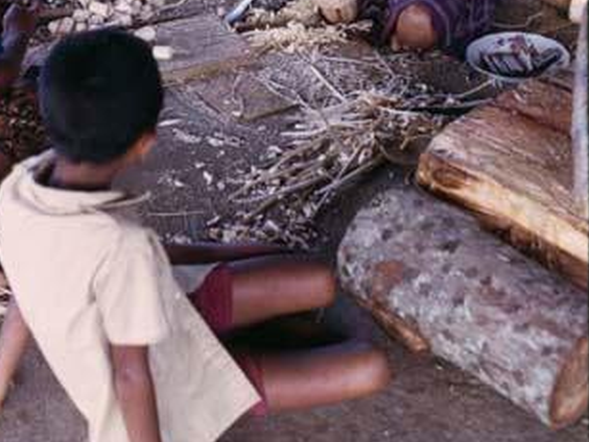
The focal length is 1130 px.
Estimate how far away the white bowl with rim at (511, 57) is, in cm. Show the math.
Edge pixels: (466, 64), (565, 48)
Physical span ≈ 29.2 cm
Span in the image = √((565 − 466)² + (64 − 48)²) = 100 px
Depth = focal length × physical span / span in the image = 1130 × 29.2 / 100 = 330.0 cm
